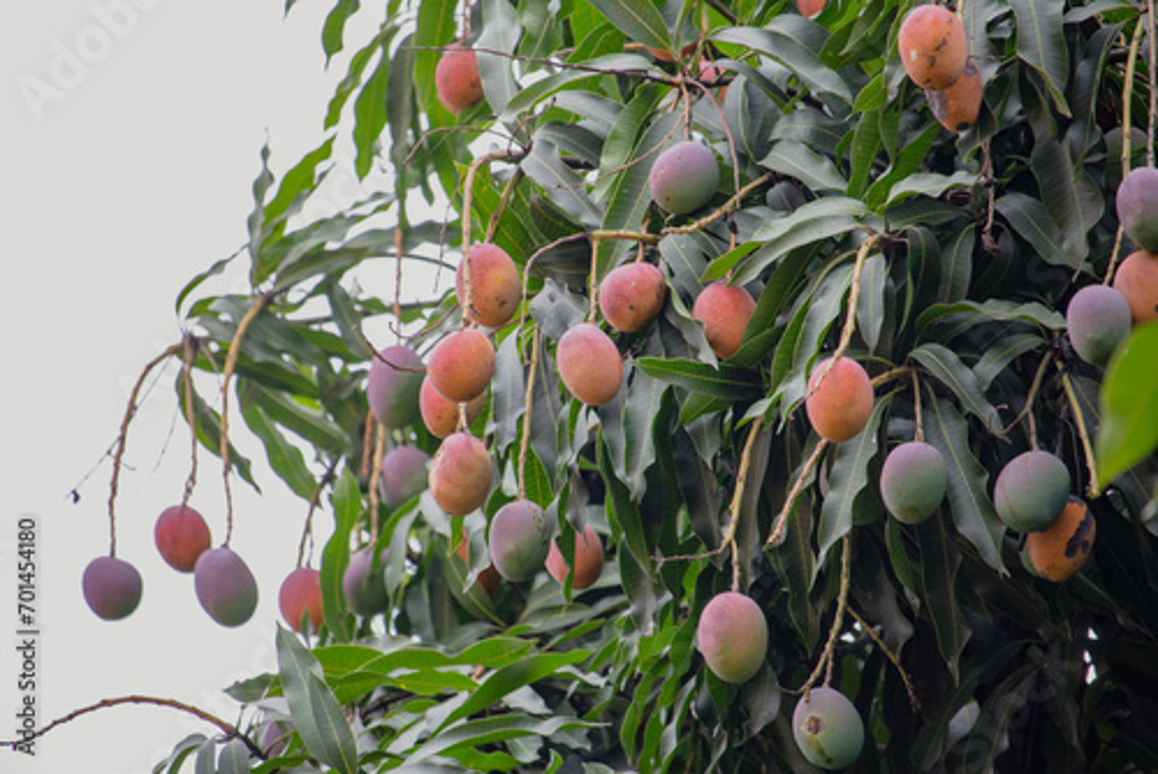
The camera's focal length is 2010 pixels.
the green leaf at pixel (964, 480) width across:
0.04 m.
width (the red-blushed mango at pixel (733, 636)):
0.08 m.
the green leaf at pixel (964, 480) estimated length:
0.22 m.
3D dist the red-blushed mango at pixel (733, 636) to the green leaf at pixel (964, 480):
0.31 m.
